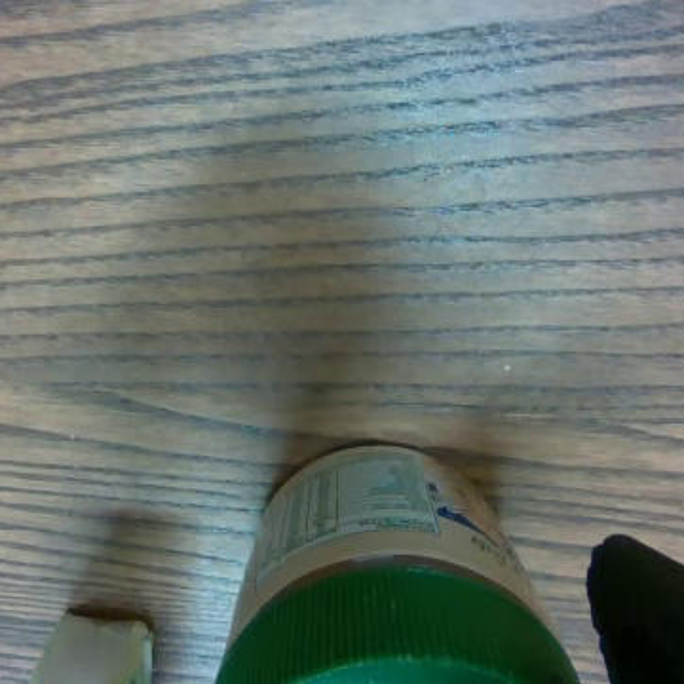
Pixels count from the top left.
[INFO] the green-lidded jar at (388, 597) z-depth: 4 inches.
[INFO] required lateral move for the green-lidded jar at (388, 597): Right.
